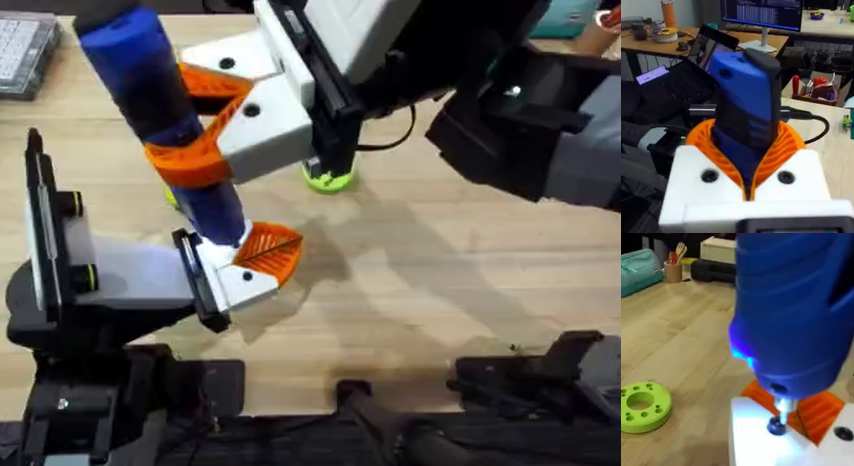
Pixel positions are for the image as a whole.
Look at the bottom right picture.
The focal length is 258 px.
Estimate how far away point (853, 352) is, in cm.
55.8
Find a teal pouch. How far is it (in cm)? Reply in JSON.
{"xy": [629, 270], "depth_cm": 71.5}
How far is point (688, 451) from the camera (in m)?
0.322
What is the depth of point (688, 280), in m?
0.874
